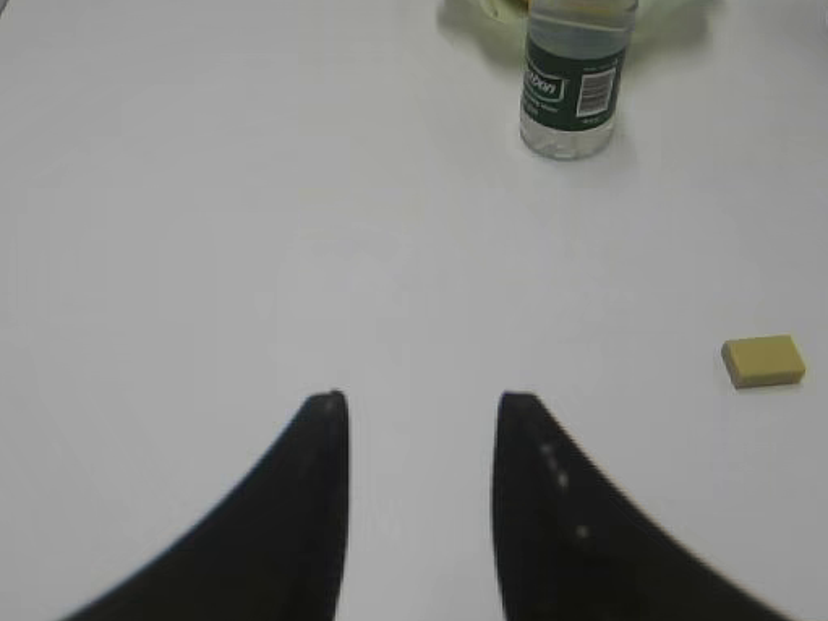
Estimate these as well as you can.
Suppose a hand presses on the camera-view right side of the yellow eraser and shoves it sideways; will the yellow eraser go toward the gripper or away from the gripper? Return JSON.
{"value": "toward the gripper"}
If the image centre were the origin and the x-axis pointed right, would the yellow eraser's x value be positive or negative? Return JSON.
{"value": "positive"}
